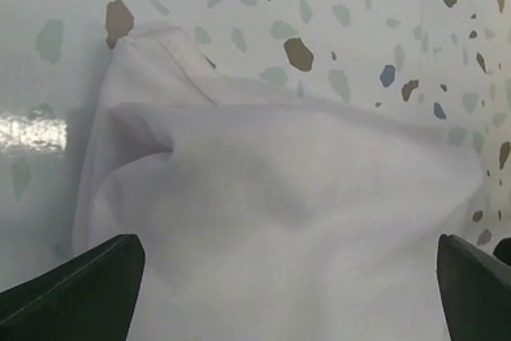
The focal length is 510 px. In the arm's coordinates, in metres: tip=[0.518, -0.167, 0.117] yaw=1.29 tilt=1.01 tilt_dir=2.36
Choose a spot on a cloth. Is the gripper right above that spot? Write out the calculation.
Cloth: pixel (288, 328)
Going straight down, the gripper lands at: (185, 220)
Offset right in the picture: about 0.055 m
Offset up in the picture: about -0.056 m
Picture right, in the arm's axes = (cos(yaw), sin(yaw)) = (cos(1.29), sin(1.29)) = (0.277, 0.961)
Picture up, in the arm's axes = (-sin(yaw), cos(yaw)) = (-0.961, 0.277)
Move = offset right * picture right + offset up * picture up = 0.055 * (0.277, 0.961) + (-0.056) * (-0.961, 0.277) = (0.069, 0.037) m
New position = tip + move = (0.518, -0.167) + (0.069, 0.037) = (0.587, -0.130) m
Distance to move = sqrt(0.069^2 + 0.037^2) = 0.078 m
Lined up (within 0.02 m)? 0.078 >= 0.02, so no
